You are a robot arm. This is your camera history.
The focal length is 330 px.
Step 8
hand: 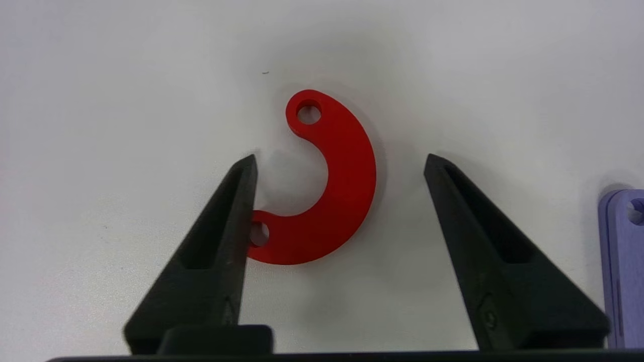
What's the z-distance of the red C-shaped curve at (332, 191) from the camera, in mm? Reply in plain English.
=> It's 124 millimetres away.
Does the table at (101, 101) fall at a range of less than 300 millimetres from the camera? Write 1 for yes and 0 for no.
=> 1
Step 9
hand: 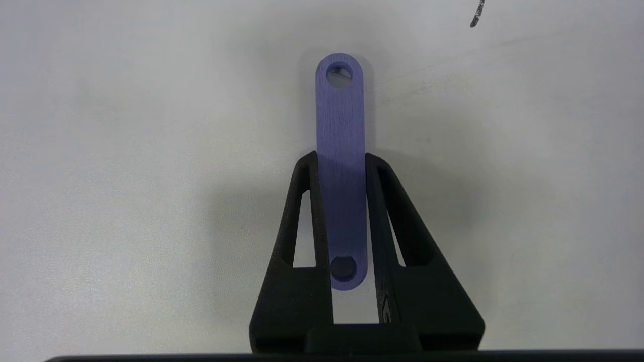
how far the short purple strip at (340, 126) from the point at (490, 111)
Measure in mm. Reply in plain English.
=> Around 61 millimetres.
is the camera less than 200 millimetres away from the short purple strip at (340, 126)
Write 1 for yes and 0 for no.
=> 1
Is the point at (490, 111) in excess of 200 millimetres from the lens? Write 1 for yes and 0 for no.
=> 0
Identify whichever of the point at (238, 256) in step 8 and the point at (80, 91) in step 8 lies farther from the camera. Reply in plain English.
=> The point at (80, 91) in step 8 is the farther one.
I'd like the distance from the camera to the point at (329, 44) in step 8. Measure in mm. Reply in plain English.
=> Roughly 138 millimetres from the viewpoint.
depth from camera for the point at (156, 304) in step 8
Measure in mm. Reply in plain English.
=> Its depth is about 69 millimetres.
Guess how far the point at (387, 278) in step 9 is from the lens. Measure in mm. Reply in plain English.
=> It's about 77 millimetres away.
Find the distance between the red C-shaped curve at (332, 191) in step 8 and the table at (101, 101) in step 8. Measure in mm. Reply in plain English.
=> I get 108 millimetres.
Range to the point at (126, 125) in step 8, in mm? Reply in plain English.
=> Its depth is about 138 millimetres.
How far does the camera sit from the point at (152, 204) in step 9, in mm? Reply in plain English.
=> Around 125 millimetres.
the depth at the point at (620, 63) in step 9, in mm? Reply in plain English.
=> I'd say 126 millimetres.
